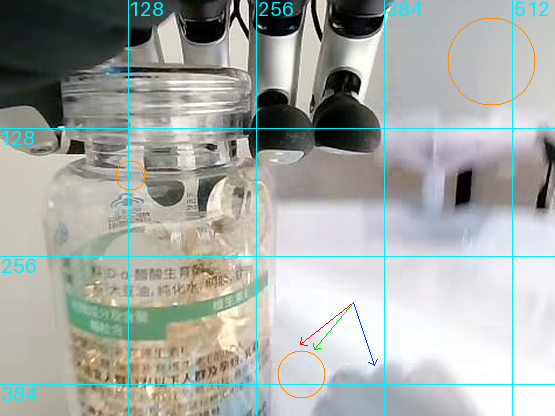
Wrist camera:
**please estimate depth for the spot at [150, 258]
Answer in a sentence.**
Measured from the camera, the spot at [150, 258] is 72 millimeters away.

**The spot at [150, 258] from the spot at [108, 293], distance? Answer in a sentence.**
The straight-line distance between the spot at [150, 258] and the spot at [108, 293] is 11 millimeters.

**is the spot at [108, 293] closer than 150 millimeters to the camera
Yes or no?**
Yes

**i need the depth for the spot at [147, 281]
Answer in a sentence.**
The spot at [147, 281] lies at roughly 72 millimeters from the camera.

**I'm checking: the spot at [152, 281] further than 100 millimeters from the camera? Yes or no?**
No

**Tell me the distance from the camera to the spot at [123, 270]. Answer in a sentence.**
The depth of the spot at [123, 270] is 71 millimeters.

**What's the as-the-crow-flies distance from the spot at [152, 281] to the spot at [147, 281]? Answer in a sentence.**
The distance of the spot at [152, 281] from the spot at [147, 281] is about 1 millimeter.

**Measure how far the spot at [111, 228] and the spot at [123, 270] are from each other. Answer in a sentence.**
In the real scene, the spot at [111, 228] and the spot at [123, 270] are separated by 9 millimeters, point to point.

